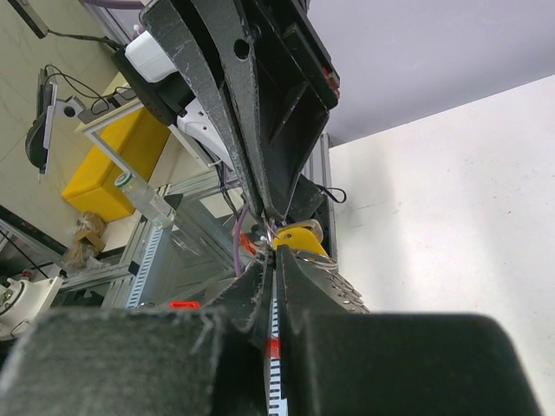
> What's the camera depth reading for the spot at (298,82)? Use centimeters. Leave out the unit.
18.6
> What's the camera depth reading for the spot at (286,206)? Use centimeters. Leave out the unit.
16.6
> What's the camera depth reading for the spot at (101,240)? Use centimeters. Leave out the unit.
246.6
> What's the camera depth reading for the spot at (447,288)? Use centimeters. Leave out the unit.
47.6
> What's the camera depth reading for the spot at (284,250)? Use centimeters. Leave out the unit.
13.2
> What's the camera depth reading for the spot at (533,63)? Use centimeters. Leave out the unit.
68.2
